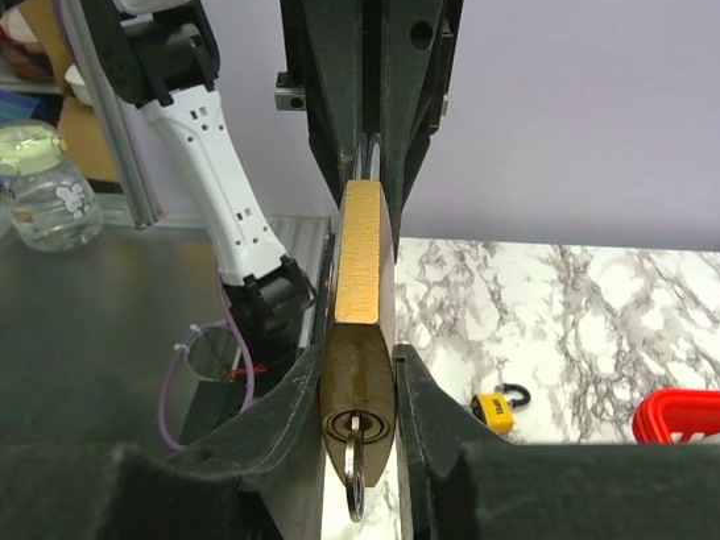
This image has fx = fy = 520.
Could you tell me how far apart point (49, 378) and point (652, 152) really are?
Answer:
About 88.6cm
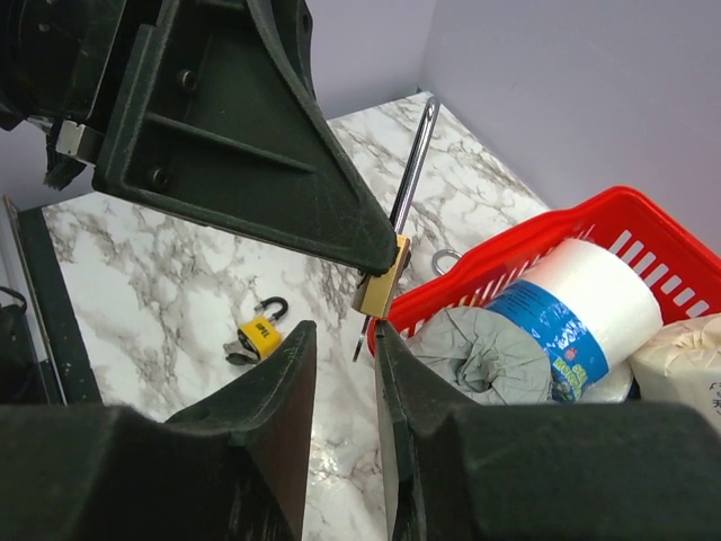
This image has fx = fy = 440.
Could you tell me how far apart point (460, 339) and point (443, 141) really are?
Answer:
About 55.8cm
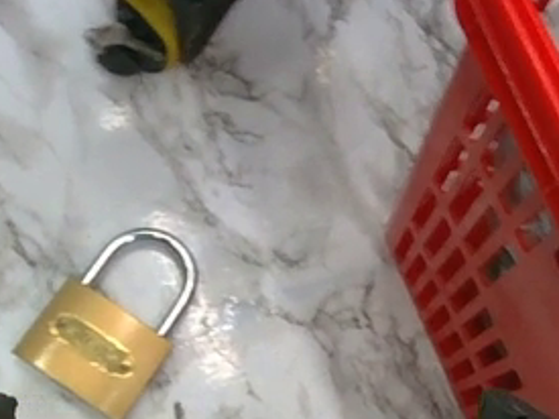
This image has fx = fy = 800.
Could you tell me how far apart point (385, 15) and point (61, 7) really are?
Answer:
About 19.8cm
